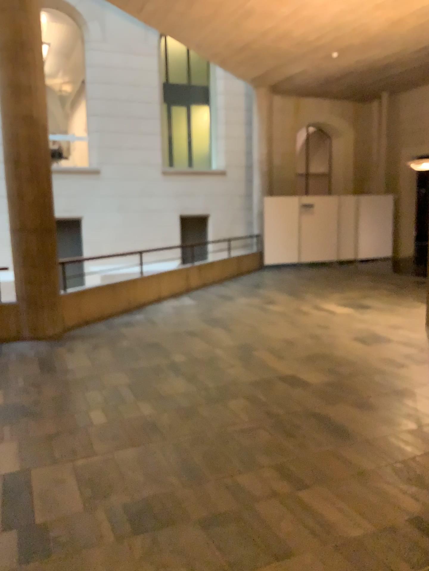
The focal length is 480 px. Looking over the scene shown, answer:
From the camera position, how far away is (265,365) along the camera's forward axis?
15.6ft

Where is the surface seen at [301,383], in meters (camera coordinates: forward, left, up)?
(4.29, -0.77, -0.89)

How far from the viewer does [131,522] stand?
2.44 meters

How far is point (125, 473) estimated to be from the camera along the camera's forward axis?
291cm

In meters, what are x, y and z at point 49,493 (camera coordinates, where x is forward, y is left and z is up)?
(2.72, 0.93, -1.18)

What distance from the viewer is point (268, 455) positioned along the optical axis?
3.08m

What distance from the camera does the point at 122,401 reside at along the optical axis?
13.1 ft

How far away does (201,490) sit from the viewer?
2.70 meters

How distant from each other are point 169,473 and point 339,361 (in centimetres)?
248

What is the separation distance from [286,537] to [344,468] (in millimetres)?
736

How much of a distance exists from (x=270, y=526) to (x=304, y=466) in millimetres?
613

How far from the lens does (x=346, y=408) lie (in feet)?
12.3

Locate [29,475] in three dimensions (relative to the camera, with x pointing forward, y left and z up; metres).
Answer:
(2.91, 1.12, -1.15)

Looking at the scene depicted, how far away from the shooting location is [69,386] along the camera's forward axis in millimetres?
4359

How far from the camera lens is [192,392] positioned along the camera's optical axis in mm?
4156

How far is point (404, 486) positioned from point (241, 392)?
5.51 feet
